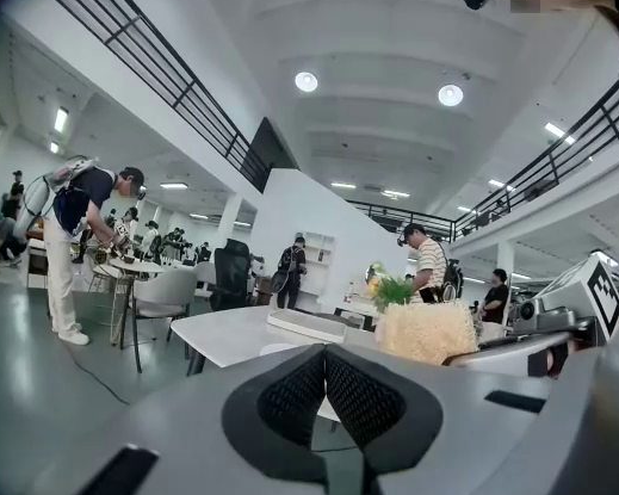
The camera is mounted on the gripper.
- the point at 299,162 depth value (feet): 19.5
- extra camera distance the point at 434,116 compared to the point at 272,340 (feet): 9.4
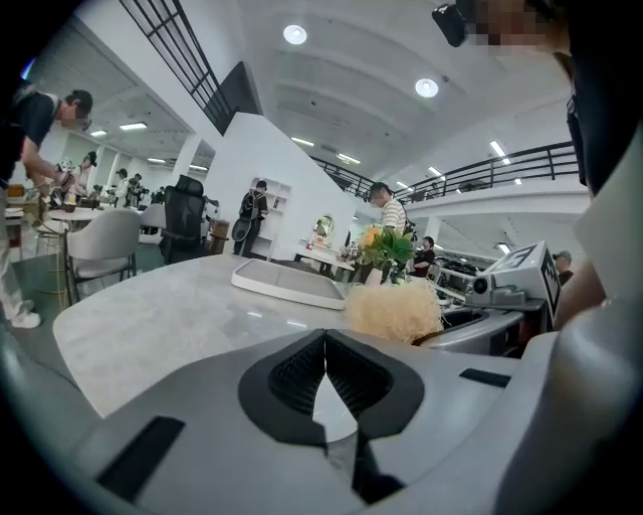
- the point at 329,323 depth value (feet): 1.0
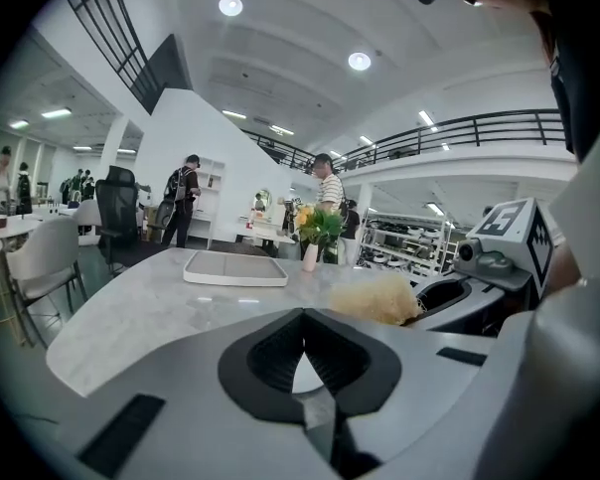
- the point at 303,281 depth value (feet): 1.7
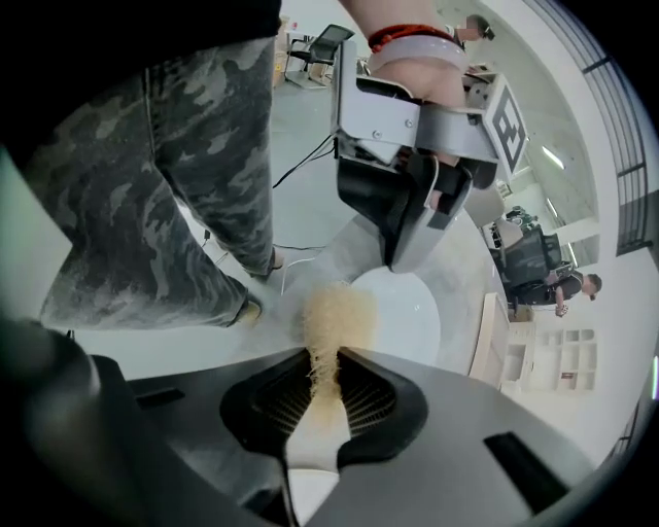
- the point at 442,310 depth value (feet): 0.6
